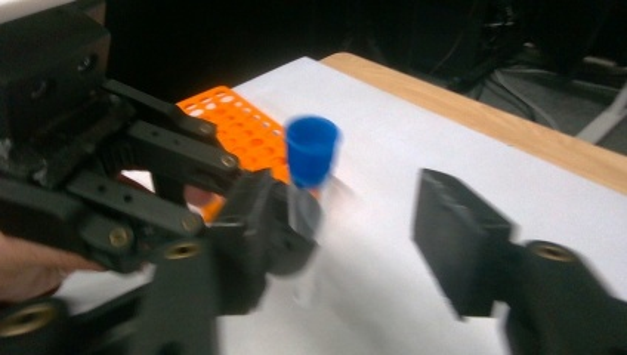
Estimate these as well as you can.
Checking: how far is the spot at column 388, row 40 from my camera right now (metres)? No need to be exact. 1.55
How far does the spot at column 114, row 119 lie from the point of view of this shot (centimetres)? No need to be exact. 14
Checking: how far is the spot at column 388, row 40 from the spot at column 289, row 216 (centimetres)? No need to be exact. 161
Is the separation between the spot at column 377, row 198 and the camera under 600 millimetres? yes
